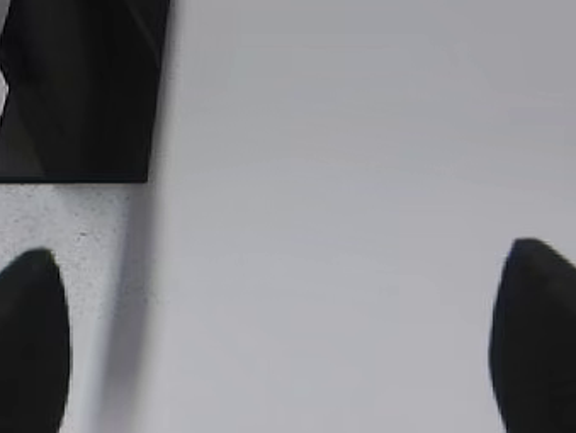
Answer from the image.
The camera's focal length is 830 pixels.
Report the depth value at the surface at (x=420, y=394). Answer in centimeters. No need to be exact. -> 36 centimeters
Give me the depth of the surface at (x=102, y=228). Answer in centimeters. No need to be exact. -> 40 centimeters
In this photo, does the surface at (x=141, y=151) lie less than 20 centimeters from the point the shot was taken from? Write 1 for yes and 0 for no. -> 0
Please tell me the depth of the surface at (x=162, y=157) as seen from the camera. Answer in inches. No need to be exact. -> 17 inches
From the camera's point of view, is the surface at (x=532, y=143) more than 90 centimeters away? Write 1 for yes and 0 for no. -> 0
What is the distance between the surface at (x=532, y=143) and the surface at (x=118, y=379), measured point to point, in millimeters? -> 233 millimeters
